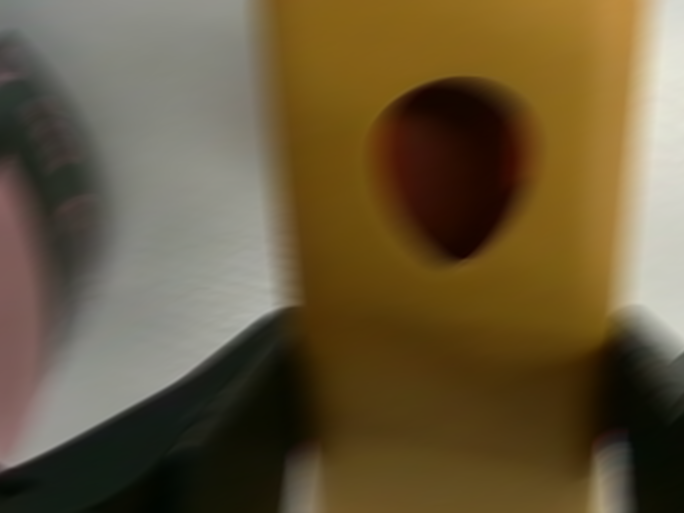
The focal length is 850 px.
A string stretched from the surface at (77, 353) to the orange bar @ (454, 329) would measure 129 mm.
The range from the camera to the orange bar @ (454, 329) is 121 mm.
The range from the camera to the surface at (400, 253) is 117 mm.
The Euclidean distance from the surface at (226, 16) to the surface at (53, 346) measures 80 mm.
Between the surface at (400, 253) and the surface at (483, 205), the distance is 13 mm.
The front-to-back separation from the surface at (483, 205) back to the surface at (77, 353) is 102 mm.
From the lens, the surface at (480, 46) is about 104 mm away.
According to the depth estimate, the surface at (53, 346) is 169 mm from the camera.
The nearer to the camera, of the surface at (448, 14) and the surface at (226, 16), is the surface at (448, 14).
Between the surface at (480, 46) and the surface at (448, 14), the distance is 6 mm.
